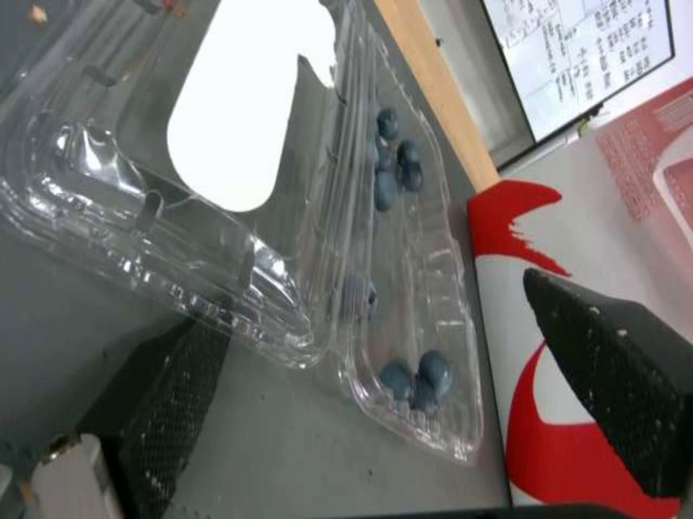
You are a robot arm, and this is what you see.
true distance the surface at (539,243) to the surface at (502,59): 2653 mm
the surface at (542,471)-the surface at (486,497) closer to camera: The surface at (486,497)
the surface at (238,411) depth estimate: 105 mm
